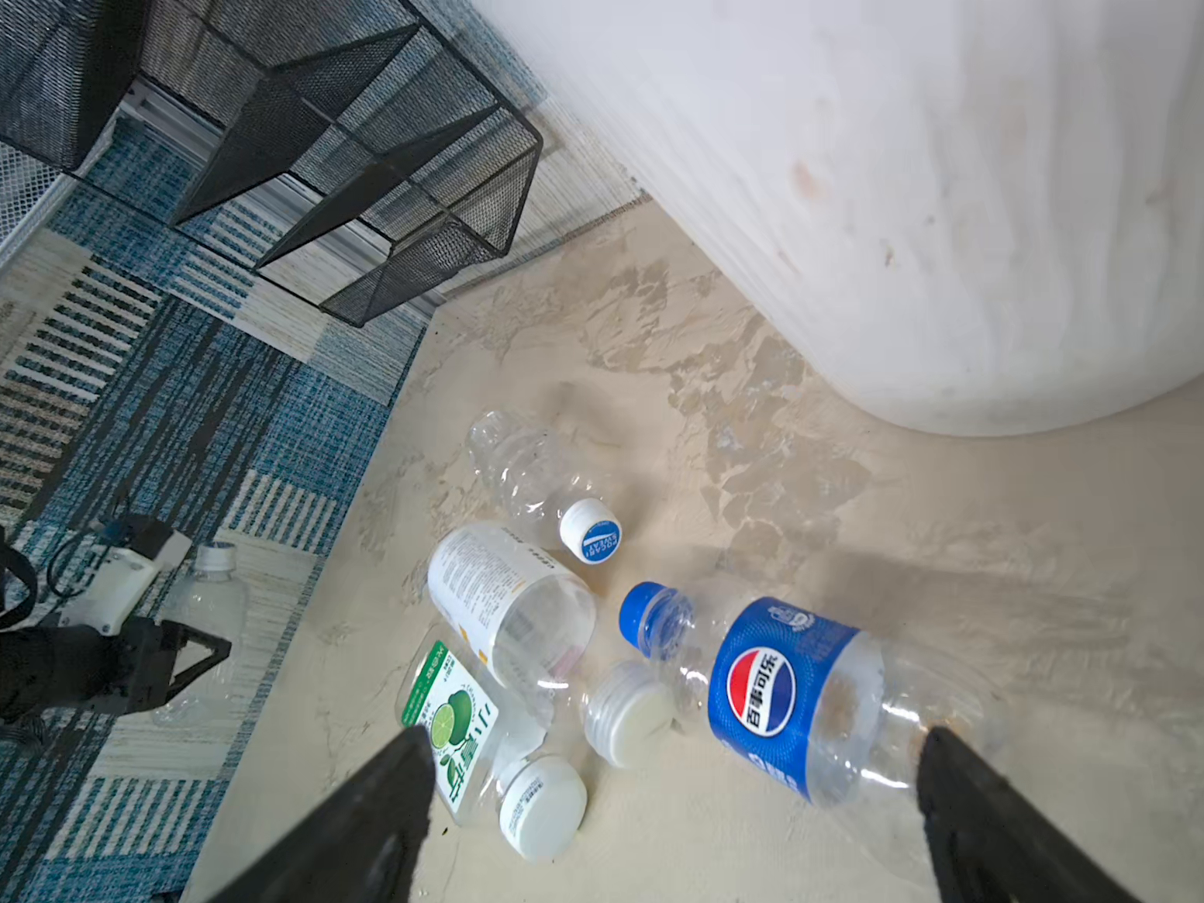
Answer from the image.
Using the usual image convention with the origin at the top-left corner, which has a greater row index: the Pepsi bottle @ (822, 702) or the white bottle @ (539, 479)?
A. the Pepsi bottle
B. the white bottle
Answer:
A
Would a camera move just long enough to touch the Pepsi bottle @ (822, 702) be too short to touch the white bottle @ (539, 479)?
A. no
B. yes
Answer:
B
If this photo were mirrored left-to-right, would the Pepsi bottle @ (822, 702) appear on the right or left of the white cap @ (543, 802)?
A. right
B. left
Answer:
B
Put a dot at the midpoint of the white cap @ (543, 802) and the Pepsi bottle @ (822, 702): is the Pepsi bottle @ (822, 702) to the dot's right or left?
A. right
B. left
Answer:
A
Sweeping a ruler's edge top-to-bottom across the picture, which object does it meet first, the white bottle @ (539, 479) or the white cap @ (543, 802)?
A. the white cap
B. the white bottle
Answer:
B
